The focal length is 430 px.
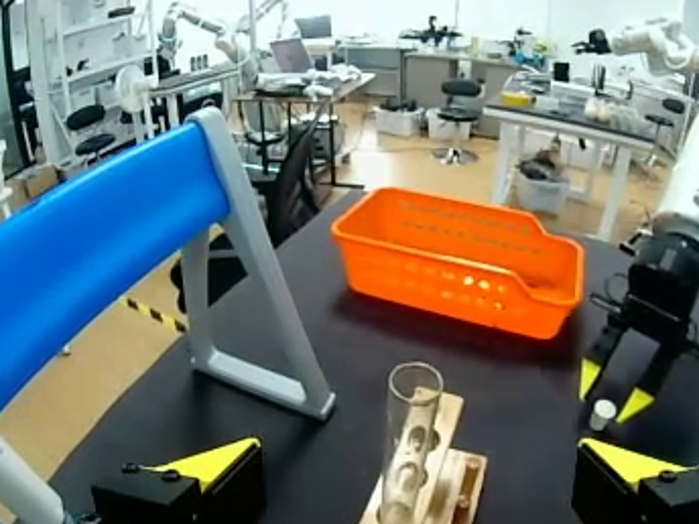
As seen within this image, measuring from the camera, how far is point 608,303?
0.369 metres

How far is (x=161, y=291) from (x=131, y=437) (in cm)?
171.3

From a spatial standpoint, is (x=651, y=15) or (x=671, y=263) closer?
(x=671, y=263)

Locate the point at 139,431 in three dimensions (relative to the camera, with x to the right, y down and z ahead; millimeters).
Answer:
(-217, 163, 372)

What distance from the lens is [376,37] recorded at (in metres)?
5.078

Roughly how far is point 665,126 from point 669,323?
15.554 ft

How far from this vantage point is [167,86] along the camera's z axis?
272.5cm

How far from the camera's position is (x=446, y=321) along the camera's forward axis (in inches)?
19.30

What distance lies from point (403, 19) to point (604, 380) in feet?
17.962

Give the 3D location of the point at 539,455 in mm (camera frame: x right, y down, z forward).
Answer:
(164, 172, 327)

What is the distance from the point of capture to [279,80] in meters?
1.924

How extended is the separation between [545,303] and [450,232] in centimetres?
20.3

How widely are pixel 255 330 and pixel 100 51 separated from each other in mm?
4758

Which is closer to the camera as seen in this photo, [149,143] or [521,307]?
[149,143]

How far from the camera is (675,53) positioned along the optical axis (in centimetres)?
112.7

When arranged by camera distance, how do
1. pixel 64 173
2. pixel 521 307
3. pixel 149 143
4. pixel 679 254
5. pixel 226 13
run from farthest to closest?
pixel 226 13, pixel 64 173, pixel 521 307, pixel 679 254, pixel 149 143

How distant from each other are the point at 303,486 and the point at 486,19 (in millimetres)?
5240

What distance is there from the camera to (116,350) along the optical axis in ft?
5.250

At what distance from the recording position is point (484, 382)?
408 mm

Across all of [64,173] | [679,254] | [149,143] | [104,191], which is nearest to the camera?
[104,191]

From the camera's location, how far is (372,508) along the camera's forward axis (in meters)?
0.226

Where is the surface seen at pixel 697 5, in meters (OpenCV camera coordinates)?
(3.638, -2.993, 2.932)

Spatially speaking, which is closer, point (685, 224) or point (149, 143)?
point (149, 143)
